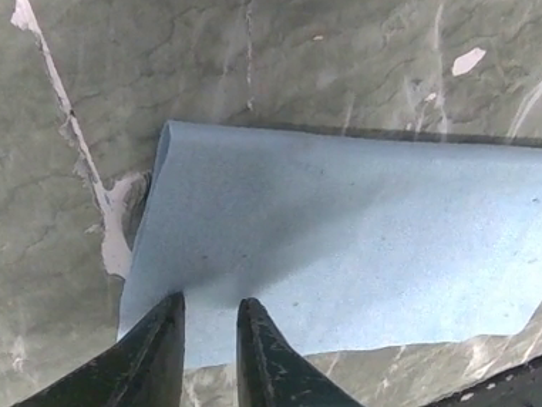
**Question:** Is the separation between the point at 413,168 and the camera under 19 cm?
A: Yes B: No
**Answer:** A

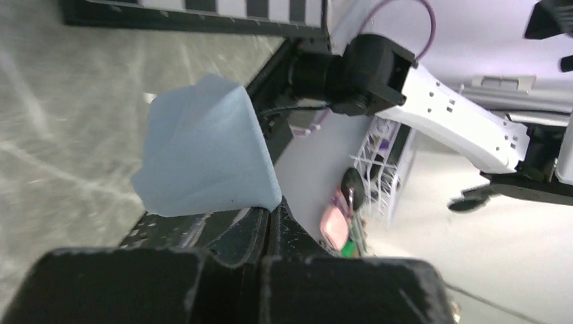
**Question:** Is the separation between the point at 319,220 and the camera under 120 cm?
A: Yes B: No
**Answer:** A

